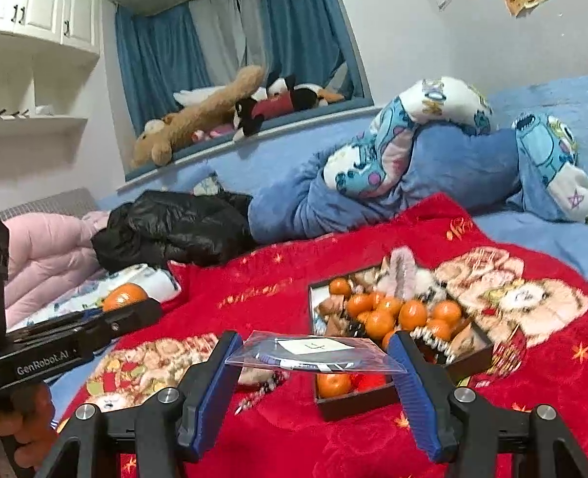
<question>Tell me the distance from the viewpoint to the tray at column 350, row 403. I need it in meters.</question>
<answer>approx. 0.284 m</answer>
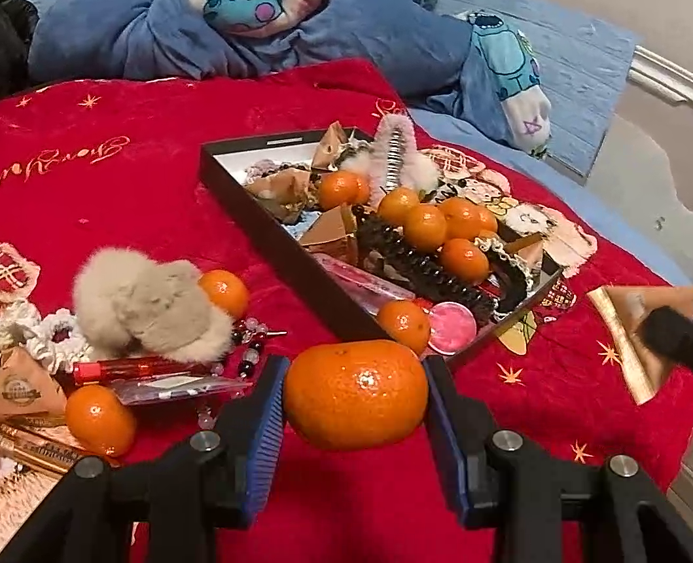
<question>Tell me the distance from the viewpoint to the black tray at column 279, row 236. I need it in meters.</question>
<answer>approx. 0.292 m</answer>
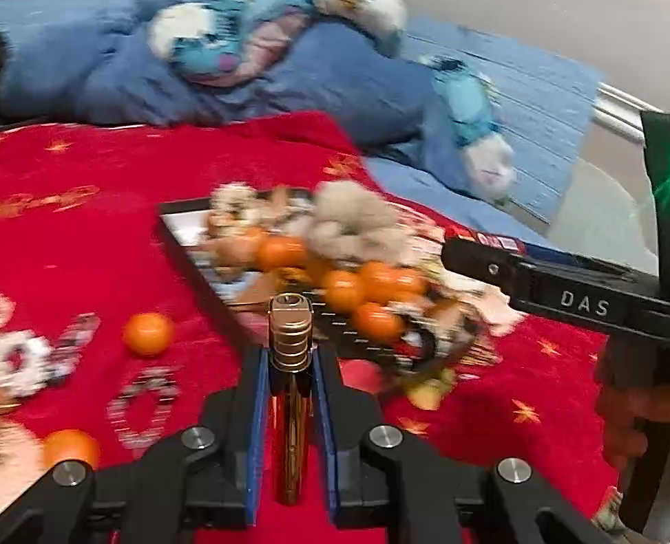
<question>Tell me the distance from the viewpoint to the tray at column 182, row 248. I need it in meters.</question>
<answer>approx. 0.402 m</answer>
